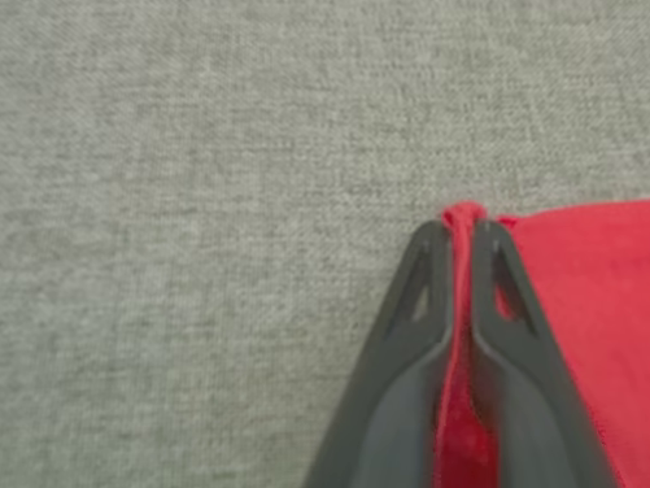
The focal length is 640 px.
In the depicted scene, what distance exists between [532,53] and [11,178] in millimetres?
90

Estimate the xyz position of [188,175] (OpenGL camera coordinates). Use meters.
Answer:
(-0.021, 0.011, -0.106)

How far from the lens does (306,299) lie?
0.311 ft

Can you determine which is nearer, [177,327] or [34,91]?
[177,327]

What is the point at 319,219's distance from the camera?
0.10m

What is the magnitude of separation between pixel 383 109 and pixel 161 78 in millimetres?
39

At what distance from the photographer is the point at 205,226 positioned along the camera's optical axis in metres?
0.10

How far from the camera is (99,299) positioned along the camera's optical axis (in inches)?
3.87

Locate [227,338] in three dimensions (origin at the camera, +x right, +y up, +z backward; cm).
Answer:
(-1.3, -1.3, -9.4)

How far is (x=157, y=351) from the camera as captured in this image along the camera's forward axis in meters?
0.09

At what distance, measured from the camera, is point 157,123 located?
0.11 meters

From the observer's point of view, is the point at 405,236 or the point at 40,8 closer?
the point at 405,236

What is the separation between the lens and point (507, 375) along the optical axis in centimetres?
7.2

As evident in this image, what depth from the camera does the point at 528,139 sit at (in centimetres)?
10.3

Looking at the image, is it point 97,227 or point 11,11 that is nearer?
point 97,227

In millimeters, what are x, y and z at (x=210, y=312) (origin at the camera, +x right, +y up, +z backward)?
(-16, -10, -96)

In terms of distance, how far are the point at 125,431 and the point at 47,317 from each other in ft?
0.07

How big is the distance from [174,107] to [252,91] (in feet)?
0.04

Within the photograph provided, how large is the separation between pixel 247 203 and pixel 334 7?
0.143 feet

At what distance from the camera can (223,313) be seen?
0.10m

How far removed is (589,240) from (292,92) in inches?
2.19
